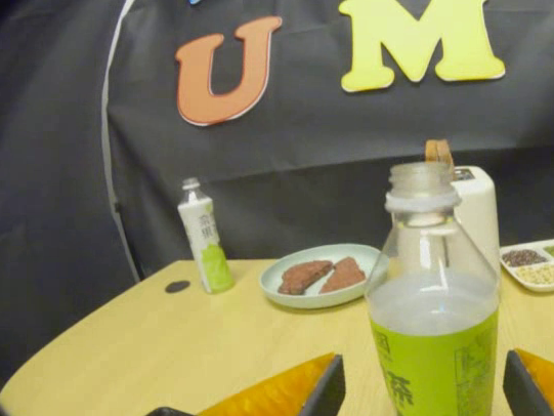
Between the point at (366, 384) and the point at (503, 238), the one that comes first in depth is the point at (366, 384).
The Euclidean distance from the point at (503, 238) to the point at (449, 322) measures 22.3 inches.
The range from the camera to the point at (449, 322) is 4.1 inches.
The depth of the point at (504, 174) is 20.1 inches.
